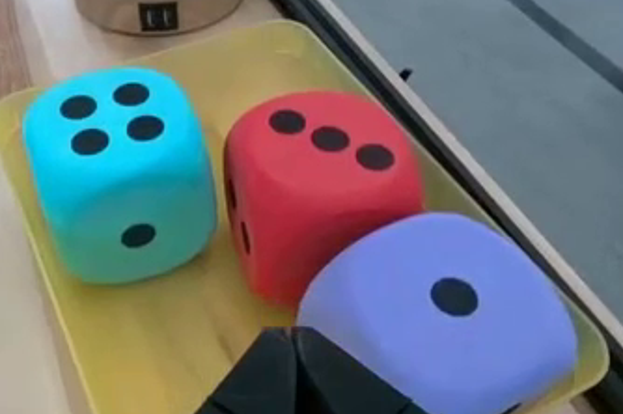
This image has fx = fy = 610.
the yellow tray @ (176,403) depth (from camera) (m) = 0.28
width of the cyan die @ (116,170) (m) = 0.08
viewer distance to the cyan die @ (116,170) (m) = 0.26
